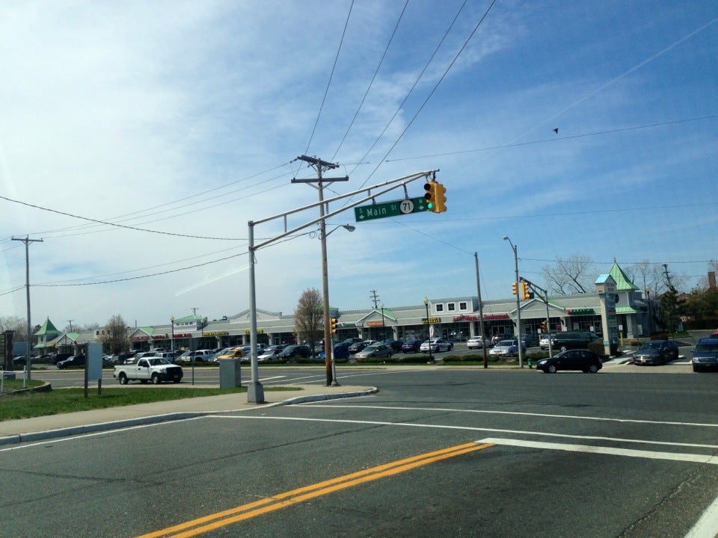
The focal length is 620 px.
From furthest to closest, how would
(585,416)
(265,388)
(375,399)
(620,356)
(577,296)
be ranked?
(577,296) > (620,356) > (265,388) > (375,399) > (585,416)

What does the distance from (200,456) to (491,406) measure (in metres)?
8.96

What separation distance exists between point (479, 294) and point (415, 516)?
4004 cm

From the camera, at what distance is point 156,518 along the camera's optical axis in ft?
21.6

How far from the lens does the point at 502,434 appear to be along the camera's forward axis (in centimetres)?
1161

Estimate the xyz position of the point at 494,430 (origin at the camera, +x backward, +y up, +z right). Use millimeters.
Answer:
(-12219, -3190, 2687)

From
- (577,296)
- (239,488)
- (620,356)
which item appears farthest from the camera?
(577,296)

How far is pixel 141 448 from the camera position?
38.1 ft

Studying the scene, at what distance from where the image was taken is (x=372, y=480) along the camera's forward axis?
26.2 feet

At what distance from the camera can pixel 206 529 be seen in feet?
20.1

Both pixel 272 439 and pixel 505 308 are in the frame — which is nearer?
pixel 272 439

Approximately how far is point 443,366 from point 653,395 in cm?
2748

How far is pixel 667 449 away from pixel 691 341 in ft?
210

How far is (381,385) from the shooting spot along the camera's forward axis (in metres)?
28.7

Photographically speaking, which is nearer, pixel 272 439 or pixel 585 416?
pixel 272 439

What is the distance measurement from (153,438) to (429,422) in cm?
597

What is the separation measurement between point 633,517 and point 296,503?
141 inches

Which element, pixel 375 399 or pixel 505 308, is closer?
pixel 375 399

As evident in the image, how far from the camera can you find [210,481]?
8289 millimetres

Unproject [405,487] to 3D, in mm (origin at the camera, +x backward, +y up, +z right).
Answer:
(-7594, -2691, 575)

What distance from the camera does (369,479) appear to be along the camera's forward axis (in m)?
8.09

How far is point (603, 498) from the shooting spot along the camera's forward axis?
6.97 metres

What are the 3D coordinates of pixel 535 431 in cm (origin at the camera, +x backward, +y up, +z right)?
(-1192, -314, 342)
